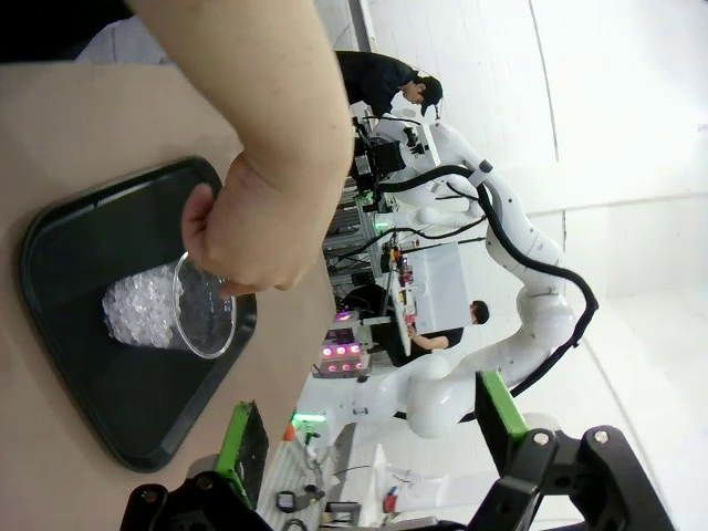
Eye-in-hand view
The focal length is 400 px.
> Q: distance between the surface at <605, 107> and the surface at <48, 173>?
Close to 401.2 cm.
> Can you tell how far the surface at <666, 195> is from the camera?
It's about 309.8 cm away.
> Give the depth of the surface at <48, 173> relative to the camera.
That's 25.2 cm.
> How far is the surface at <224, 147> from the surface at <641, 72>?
Looks like 397.3 cm.
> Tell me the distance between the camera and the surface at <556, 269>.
It's 70.6 cm away.
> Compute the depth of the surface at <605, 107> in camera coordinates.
Looks like 295.7 cm.
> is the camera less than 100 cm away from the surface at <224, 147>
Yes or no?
yes
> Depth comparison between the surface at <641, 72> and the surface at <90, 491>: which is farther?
The surface at <641, 72> is more distant.
